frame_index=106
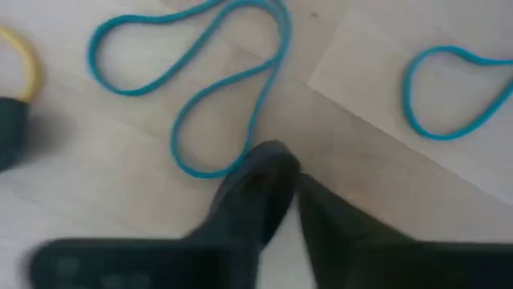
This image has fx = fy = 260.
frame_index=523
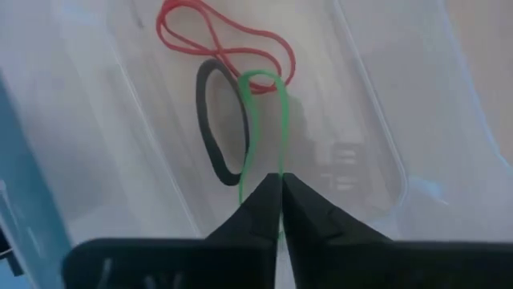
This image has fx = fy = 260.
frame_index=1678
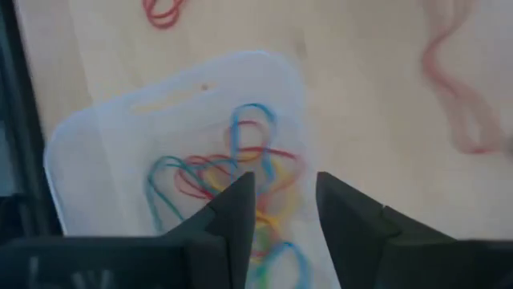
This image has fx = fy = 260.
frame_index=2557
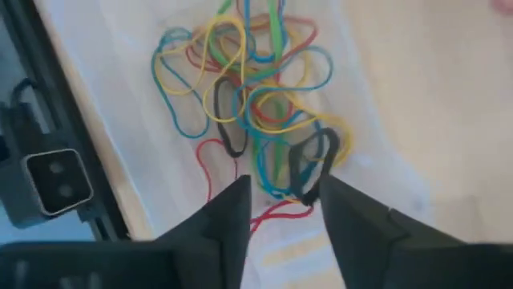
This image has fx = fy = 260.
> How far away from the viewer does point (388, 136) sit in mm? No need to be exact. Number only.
205
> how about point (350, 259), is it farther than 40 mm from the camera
Yes
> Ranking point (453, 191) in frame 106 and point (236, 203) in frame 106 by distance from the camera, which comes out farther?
point (453, 191) in frame 106
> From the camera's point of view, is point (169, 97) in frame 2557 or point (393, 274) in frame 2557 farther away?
point (169, 97) in frame 2557
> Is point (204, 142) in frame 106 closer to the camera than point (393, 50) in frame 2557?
Yes
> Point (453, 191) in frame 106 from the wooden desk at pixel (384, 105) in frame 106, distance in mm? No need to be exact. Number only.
48
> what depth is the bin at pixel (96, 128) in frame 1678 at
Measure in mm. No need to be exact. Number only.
215
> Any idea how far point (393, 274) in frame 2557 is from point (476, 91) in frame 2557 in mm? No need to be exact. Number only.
209
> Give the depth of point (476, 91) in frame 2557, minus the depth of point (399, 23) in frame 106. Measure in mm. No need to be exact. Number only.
103
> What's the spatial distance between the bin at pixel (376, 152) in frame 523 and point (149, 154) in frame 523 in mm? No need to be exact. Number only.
123
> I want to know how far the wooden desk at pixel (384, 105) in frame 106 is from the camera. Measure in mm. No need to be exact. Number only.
100
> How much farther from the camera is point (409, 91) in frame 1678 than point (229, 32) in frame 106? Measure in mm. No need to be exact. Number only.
123
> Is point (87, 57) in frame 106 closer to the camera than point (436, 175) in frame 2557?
Yes
